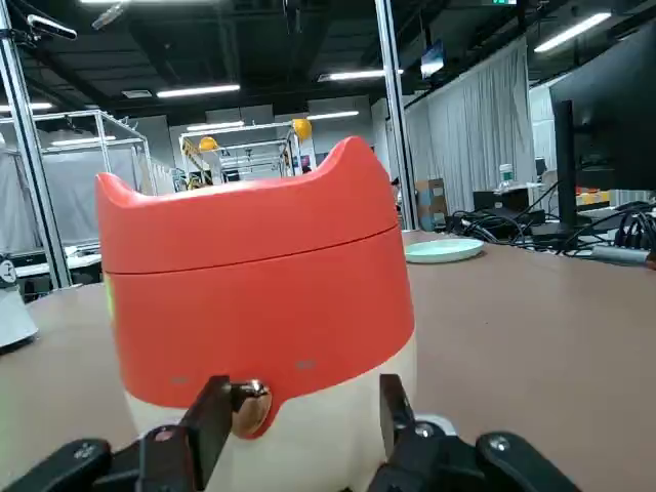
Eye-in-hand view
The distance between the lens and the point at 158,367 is 179 millimetres.
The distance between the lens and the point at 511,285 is 570 millimetres.
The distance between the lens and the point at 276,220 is 162 millimetres.
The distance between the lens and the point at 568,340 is 371 millimetres.
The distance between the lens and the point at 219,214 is 160 millimetres.
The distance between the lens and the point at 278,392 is 171 millimetres.
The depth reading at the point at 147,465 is 90 millimetres.
